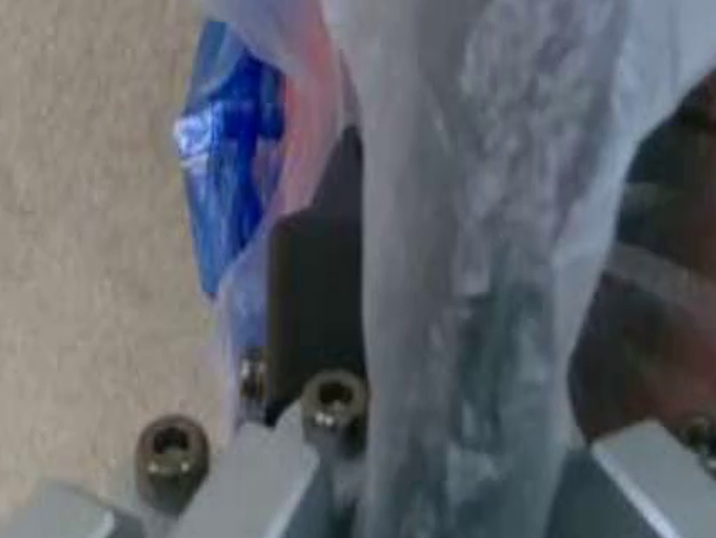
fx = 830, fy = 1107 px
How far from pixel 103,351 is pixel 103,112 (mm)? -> Looks like 87 millimetres.
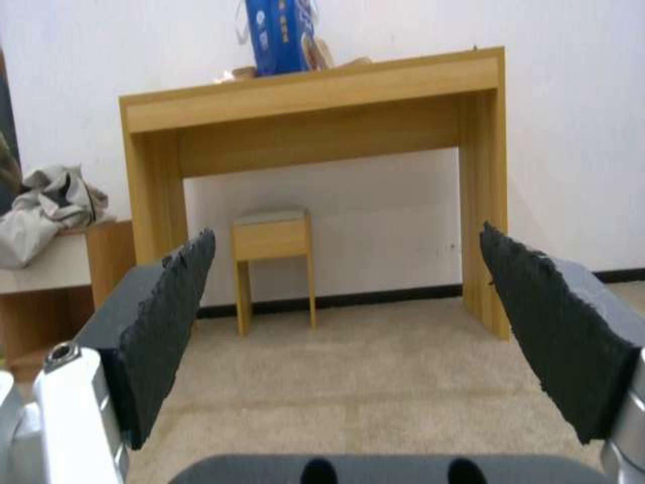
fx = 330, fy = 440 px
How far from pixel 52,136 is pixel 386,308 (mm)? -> Looks like 1874 millimetres.
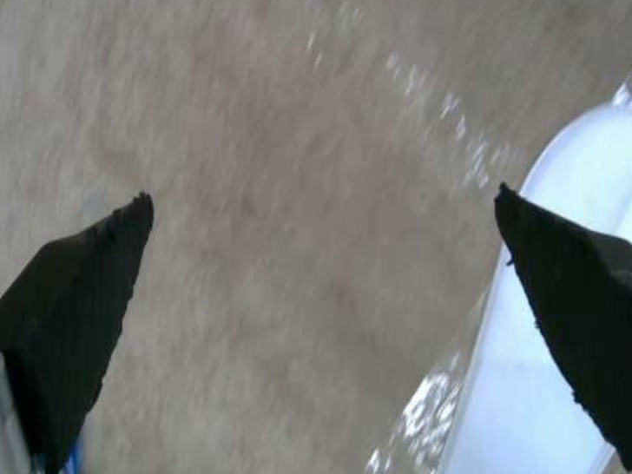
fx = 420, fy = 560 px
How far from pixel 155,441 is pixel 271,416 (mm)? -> Looks like 144 millimetres.
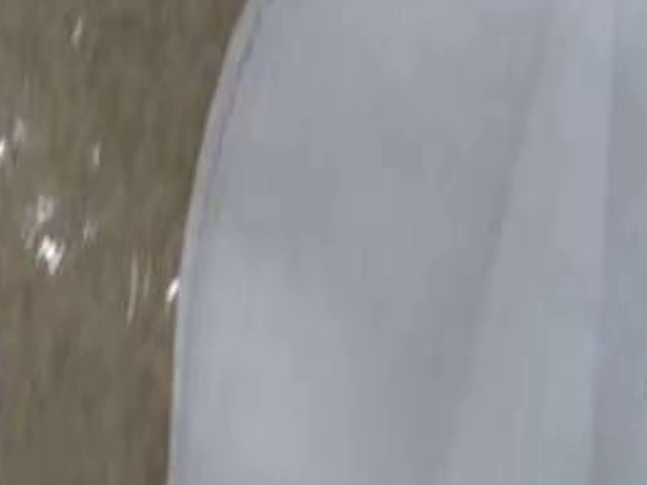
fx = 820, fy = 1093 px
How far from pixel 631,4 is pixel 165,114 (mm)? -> Looks like 87 millimetres.
